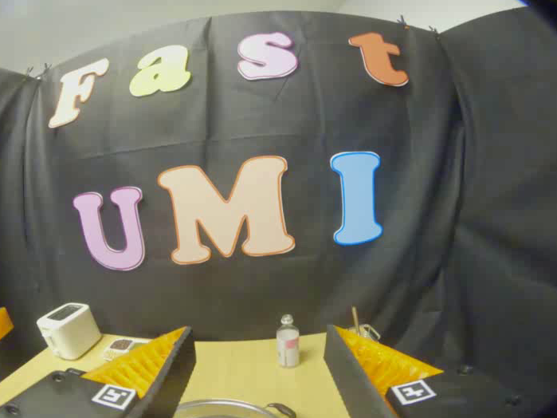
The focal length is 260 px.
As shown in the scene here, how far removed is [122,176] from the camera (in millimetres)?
672

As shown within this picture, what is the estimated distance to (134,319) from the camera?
0.711 m

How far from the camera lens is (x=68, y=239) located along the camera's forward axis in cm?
65.9

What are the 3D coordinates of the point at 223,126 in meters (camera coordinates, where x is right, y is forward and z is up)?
(-0.154, 0.689, 0.271)

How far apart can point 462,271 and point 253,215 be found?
71.7 cm

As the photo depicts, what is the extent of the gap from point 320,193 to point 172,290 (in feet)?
1.862

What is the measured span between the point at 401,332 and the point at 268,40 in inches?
49.39

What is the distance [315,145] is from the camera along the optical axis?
710 millimetres

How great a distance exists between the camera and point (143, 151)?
0.676 m

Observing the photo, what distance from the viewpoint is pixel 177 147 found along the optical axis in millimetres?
684

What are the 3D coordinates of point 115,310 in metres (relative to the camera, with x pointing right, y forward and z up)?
(-0.574, 0.701, -0.404)

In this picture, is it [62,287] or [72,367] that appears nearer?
[72,367]

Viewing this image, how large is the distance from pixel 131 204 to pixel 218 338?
22.73 inches

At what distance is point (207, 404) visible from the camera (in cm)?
40.1

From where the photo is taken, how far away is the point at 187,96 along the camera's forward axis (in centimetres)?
67.3

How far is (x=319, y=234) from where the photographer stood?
2.409ft

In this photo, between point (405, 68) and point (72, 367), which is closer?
point (72, 367)

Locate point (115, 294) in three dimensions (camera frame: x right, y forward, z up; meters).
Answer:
(-0.555, 0.696, -0.328)

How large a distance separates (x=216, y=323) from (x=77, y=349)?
514mm

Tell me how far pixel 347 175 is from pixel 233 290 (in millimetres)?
517
